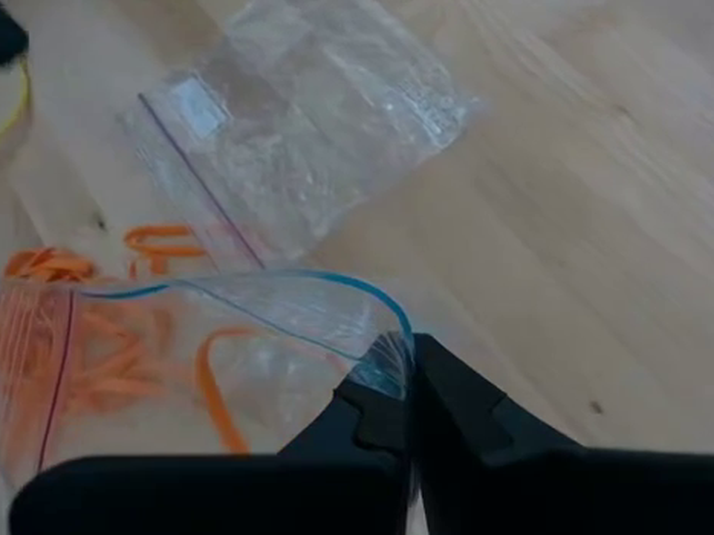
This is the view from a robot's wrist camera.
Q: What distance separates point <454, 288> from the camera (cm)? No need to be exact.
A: 25 centimeters
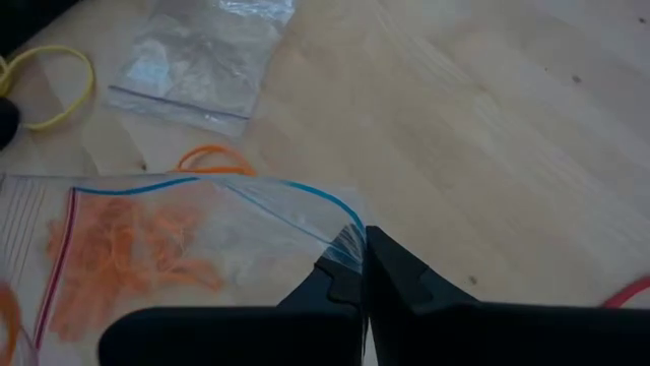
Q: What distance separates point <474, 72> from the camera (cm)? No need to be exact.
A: 27 centimeters
